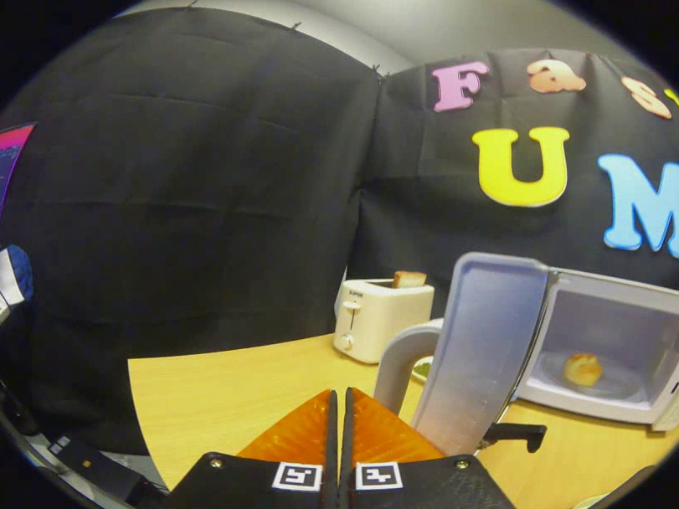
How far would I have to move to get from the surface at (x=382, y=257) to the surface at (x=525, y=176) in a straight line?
22.8 in
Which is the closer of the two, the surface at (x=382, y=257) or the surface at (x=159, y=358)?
The surface at (x=159, y=358)
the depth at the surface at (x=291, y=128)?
32.7 in
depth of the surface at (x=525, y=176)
24.4 in
